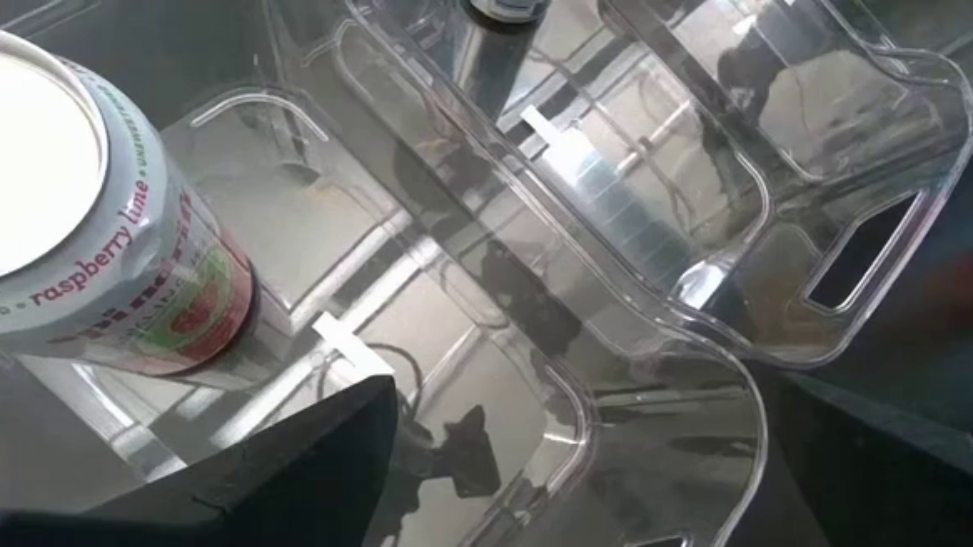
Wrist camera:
After a 4cm push forward along its pointing axis, is the end effector still shy of the pinkish can at (126, 286)? Format: JSON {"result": false}
Along the hand's up/down axis, how far is the pinkish can at (126, 286) from the gripper's pointing line? Report lengths in centimetres. Format: JSON Positive means down. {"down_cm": -1.9}
Looking at the image, does the pinkish can at (126, 286) sit to the right of the end effector? Format: JSON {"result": false}
